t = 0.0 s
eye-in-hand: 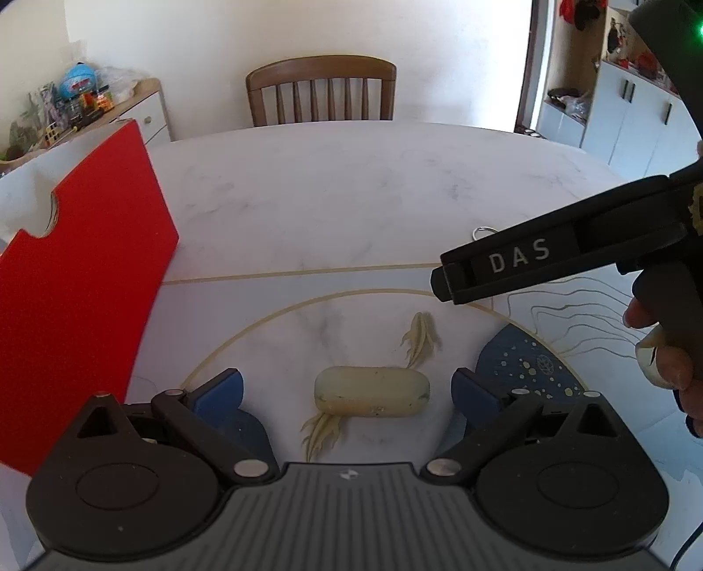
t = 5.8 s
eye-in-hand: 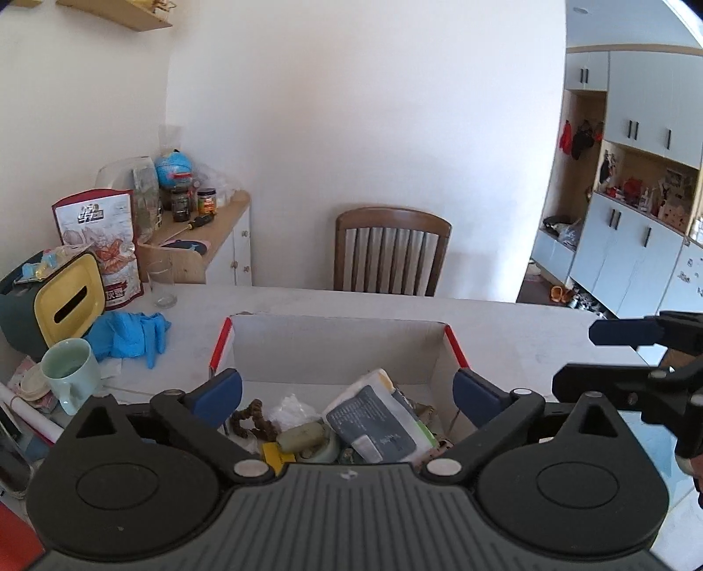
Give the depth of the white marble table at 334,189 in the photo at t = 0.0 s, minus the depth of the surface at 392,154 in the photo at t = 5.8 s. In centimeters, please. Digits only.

-87.2

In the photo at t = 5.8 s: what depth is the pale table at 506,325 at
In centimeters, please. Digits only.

62.2

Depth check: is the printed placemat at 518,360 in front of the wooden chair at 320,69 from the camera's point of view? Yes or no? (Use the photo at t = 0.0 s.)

yes

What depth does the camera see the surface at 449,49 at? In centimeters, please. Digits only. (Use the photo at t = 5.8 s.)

95.5

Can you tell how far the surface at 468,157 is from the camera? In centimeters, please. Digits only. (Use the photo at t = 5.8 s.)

118.1

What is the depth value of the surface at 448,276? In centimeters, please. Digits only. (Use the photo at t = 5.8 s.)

144.3

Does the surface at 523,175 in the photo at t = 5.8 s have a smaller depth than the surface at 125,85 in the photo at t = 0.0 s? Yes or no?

no

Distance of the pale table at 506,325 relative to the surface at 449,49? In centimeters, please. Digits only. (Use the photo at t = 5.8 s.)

104.8

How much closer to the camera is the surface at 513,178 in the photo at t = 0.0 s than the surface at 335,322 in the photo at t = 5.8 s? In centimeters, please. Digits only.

9.1

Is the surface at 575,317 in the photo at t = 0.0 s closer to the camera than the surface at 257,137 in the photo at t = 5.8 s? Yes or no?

yes

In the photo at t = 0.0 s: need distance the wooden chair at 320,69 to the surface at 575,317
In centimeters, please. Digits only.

96.1

